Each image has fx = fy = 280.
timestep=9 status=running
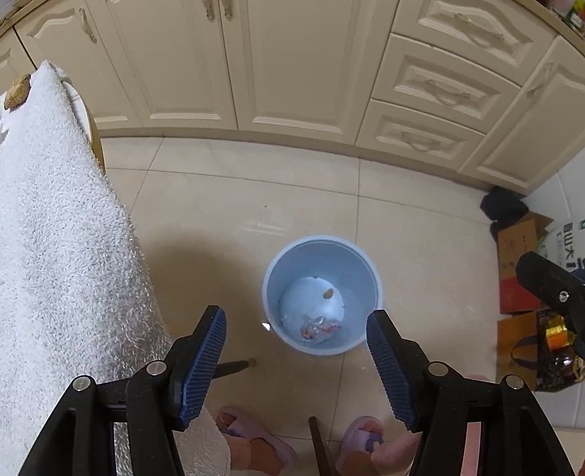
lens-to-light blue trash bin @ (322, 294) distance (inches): 28.7
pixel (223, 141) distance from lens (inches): 37.2
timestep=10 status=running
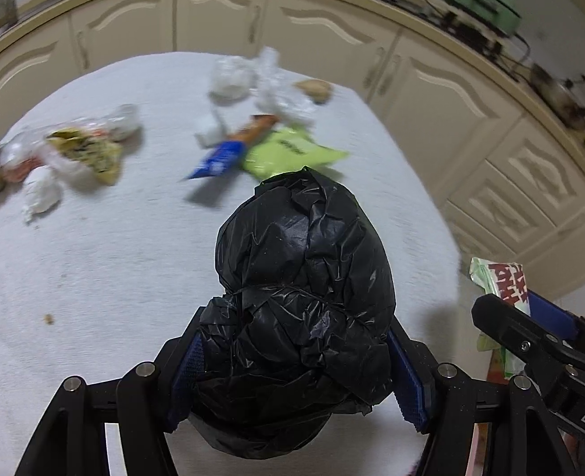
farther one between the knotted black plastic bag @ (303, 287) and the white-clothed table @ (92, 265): white-clothed table
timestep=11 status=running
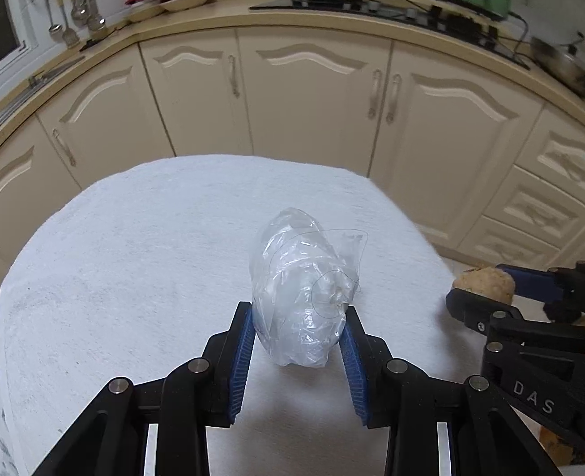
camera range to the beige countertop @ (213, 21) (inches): 23.0
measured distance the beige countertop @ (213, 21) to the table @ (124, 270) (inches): 28.3
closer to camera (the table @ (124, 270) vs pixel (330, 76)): table @ (124, 270)
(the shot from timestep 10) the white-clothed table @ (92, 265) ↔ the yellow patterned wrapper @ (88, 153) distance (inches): 3.8
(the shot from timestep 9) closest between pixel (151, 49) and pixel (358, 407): pixel (151, 49)
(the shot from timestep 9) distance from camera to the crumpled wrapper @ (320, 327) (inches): 27.6
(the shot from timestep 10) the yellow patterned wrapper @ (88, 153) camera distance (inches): 7.4
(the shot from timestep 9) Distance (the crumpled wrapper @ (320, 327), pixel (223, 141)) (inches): 27.4
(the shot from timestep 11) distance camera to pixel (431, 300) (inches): 7.9
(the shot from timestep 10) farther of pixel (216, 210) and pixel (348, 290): pixel (216, 210)
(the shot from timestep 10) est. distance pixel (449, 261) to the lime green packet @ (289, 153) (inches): 6.9
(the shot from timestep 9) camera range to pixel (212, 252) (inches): 31.6
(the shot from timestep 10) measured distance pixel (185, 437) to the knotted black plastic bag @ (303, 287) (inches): 5.3
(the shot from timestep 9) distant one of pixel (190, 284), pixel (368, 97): pixel (190, 284)
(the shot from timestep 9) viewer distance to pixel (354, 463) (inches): 22.4
